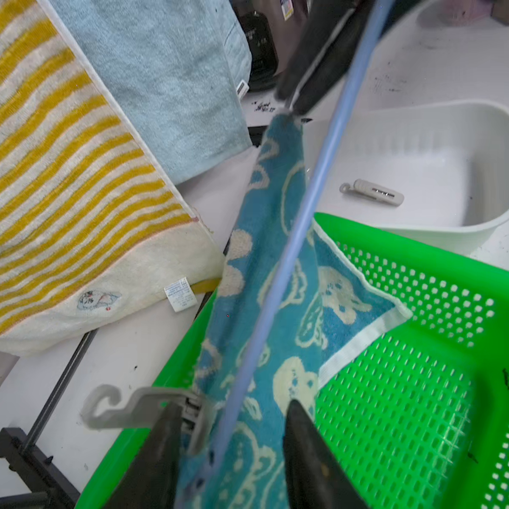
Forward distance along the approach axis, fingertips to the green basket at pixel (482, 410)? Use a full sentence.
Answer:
Along where the gripper points, the separation between its tips and the green basket is 92 mm.
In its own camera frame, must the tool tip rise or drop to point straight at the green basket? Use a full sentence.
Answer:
For pointing at the green basket, the required shift in the wrist image is down.
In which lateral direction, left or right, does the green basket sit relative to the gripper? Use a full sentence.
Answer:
To line up with the green basket, the gripper must shift right.
